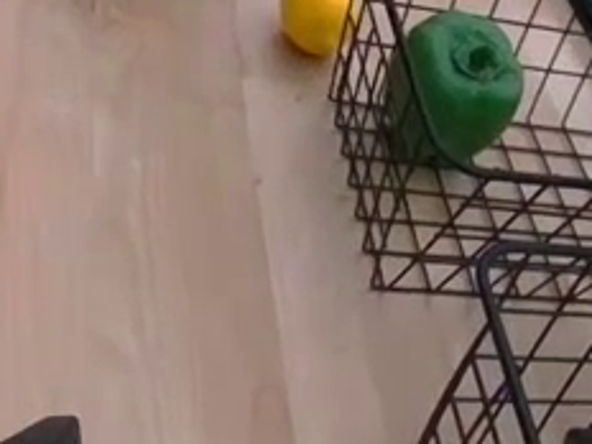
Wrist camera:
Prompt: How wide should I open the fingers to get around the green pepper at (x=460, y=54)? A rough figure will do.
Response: The green pepper at (x=460, y=54): about 8 centimeters.

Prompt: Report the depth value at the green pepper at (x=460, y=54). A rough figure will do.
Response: About 48 centimeters from the camera.

